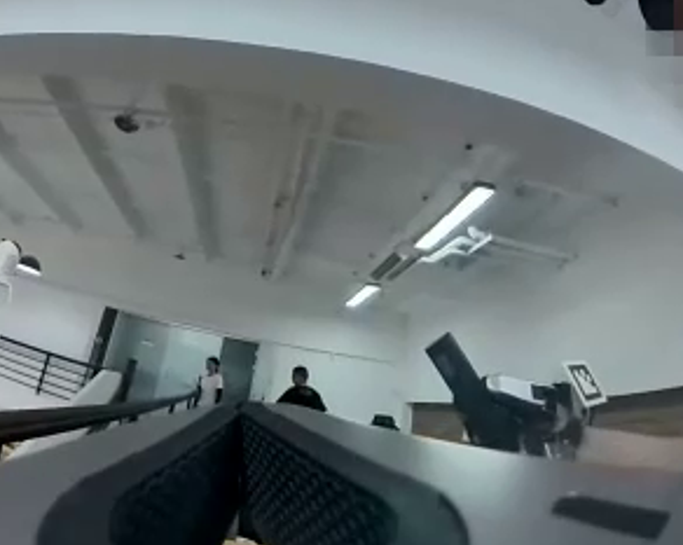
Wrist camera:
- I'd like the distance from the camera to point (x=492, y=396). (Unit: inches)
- About 15.7 in.
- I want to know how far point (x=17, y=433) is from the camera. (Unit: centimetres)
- About 63.1 cm.
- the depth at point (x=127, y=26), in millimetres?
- About 777 mm.
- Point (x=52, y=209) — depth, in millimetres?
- About 4481 mm.
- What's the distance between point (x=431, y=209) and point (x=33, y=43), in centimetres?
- About 376.6 cm.
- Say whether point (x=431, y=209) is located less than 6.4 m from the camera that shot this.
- Yes.
